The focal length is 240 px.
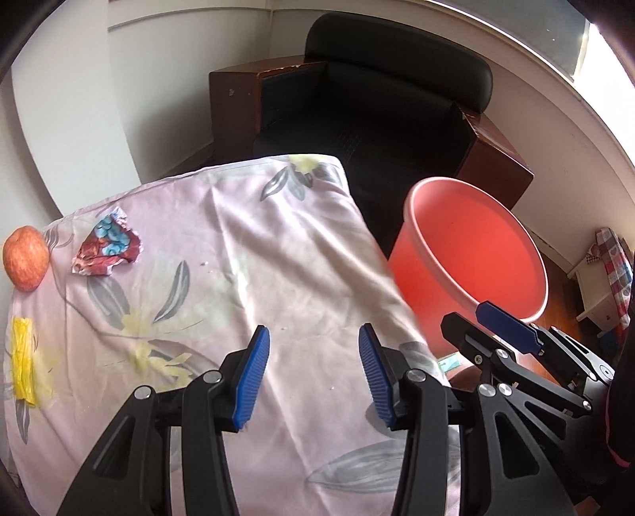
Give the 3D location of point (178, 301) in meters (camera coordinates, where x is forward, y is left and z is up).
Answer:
(0.190, 0.121, -0.027)

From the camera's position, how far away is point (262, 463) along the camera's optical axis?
128 mm

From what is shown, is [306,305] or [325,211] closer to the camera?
[306,305]

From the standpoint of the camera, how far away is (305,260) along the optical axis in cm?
22.3

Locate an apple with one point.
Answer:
(26, 258)

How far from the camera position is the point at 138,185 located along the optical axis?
592mm

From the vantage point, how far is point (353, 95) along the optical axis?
0.777 meters

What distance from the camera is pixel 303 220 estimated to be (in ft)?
0.820

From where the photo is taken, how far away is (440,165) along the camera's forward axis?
25.52 inches

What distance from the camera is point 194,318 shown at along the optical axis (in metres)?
0.185

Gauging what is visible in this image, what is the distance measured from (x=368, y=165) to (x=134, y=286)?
1.876ft

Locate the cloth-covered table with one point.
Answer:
(237, 278)

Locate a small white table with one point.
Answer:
(595,293)

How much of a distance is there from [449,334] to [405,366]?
65 mm

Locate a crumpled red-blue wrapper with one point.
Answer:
[108,246]

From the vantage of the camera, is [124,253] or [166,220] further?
[166,220]

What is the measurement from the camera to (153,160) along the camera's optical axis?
0.803m

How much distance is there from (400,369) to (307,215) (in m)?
0.206

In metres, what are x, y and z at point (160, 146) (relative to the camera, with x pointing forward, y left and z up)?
(0.799, 0.665, 0.531)

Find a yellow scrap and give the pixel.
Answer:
[24, 364]

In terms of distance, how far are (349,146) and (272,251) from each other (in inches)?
21.04

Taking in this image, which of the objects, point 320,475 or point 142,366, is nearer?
point 320,475
